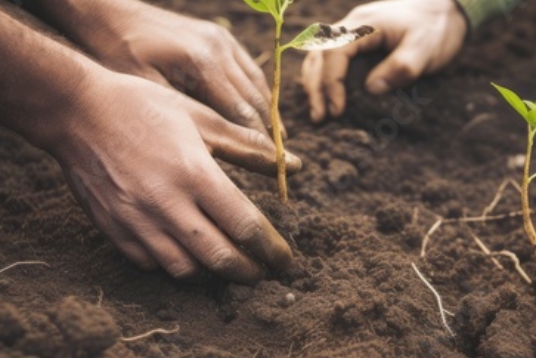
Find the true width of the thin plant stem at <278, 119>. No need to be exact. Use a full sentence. A gripper closing on the thin plant stem at <278, 119> needs an opening of about 5 millimetres.
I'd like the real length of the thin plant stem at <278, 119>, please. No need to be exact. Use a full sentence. Measured along its longest side, the thin plant stem at <278, 119> is about 114 millimetres.
